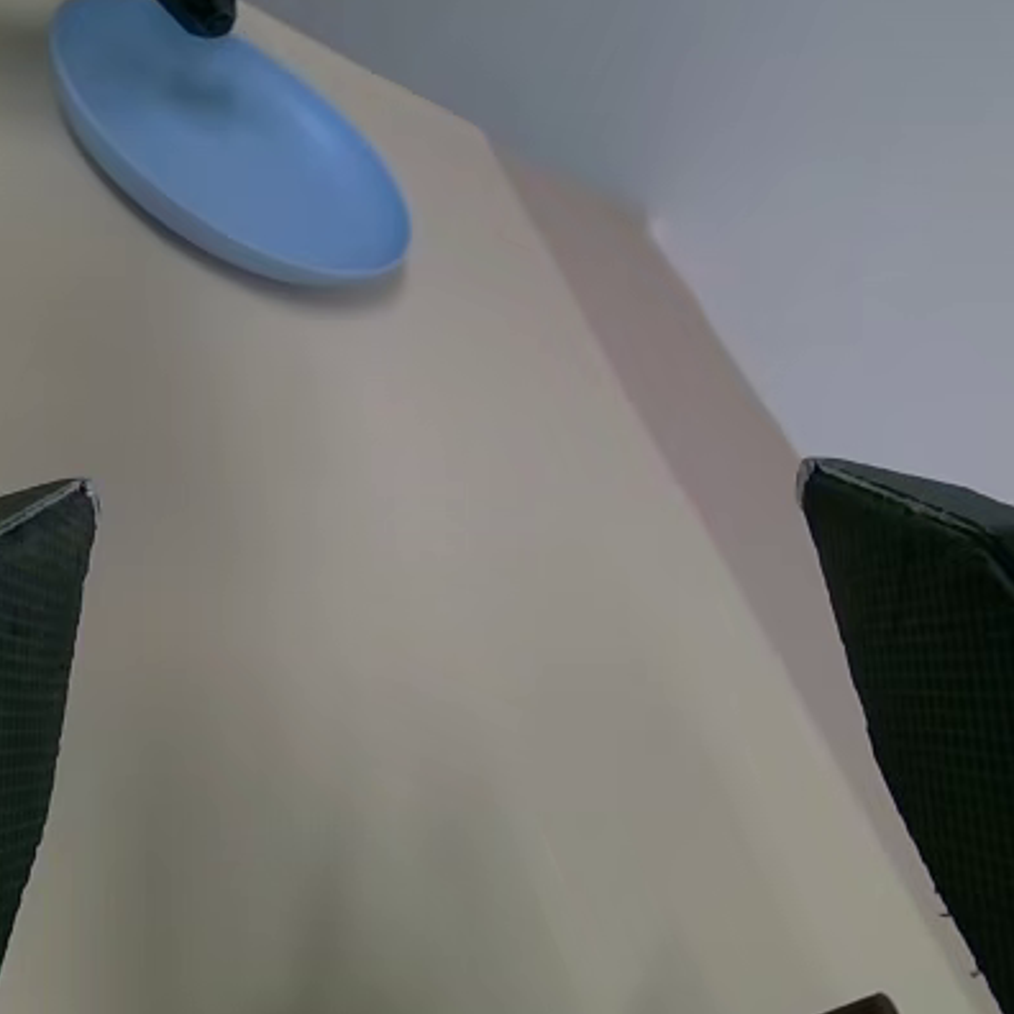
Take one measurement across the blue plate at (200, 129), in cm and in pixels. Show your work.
True size ≈ 18.4 cm
Endpoints: (55, 25), (394, 268)
Size in pixels = √((394 − 55)² + (268 − 25)²) = 417 px
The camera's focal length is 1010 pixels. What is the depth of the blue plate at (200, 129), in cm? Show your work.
Depth = focal length × true size / size in pixels = 1010 × 18.4 / 417 = 44.6 cm
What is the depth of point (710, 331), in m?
0.79
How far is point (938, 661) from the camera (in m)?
0.08
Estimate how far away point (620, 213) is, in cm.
84.6
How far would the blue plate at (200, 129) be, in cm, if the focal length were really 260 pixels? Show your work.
Depth = focal length × true size / size in pixels = 260 × 18.4 / 417 = 11.5 cm
